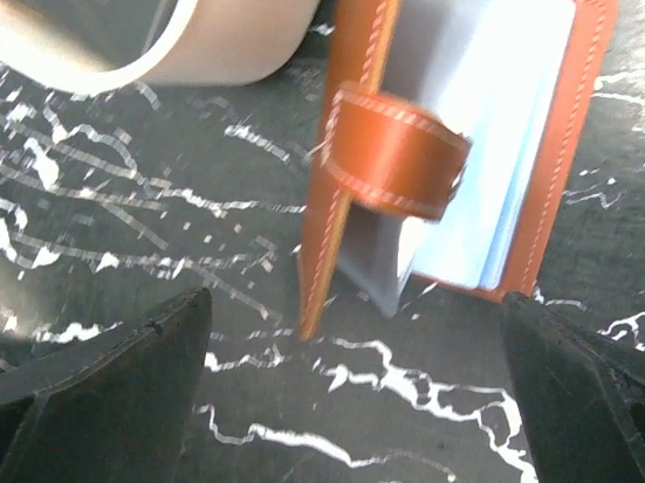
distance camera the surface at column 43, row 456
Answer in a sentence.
From the viewpoint of this photo, the surface at column 43, row 456 is 7.4 centimeters away.
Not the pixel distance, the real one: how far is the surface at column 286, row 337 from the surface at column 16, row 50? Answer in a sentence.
The vector from the surface at column 286, row 337 to the surface at column 16, row 50 has a length of 13.8 centimeters.
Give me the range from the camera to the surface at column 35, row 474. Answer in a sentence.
The distance from the camera to the surface at column 35, row 474 is 7.2 centimeters.
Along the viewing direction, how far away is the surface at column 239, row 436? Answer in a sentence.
By my estimate, the surface at column 239, row 436 is 23.7 centimeters from the camera.
